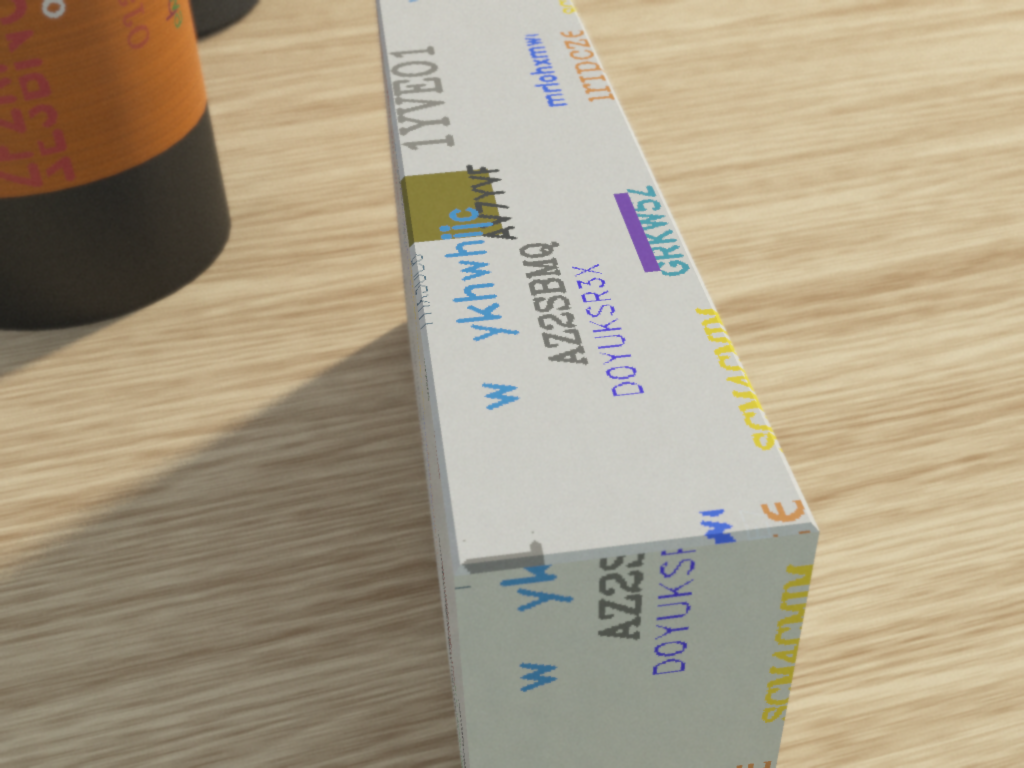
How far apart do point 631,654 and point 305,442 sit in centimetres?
15.6

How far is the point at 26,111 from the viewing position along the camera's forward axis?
0.931 feet

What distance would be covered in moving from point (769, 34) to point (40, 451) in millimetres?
305

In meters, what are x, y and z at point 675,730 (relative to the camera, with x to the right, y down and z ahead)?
(0.020, 0.043, 0.151)

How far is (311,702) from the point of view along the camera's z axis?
22.6 centimetres

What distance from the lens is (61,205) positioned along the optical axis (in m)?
0.300

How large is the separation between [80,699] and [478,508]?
0.423 feet

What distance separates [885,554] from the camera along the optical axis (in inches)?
9.88

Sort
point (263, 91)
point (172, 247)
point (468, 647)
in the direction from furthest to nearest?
point (263, 91), point (172, 247), point (468, 647)

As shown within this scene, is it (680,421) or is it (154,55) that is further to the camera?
(154,55)

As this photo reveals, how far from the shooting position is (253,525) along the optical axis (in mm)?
262

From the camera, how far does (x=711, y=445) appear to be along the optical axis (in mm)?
142

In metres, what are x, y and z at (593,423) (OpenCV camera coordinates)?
(0.010, 0.005, 0.146)

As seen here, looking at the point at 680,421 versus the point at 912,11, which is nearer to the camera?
the point at 680,421

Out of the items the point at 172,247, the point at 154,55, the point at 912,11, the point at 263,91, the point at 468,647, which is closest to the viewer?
the point at 468,647

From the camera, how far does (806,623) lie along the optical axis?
23.7 centimetres

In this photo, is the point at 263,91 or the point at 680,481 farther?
the point at 263,91

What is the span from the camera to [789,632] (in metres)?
0.142

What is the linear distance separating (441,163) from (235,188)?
19.6 cm

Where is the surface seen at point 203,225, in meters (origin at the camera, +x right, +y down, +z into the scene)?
(-0.085, -0.043, 0.335)

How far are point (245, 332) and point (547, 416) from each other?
0.187 m

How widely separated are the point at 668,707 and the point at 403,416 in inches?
5.97

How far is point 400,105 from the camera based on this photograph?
21.3 cm
